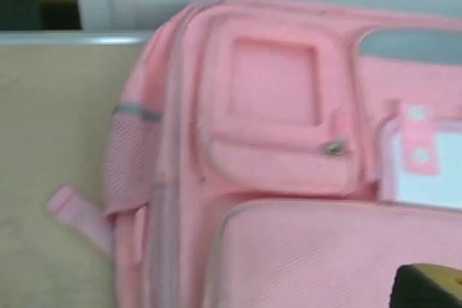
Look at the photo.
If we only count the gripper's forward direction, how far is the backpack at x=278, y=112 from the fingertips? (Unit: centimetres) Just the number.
26.0
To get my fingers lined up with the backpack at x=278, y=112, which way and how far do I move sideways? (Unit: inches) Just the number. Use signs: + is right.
+2.8
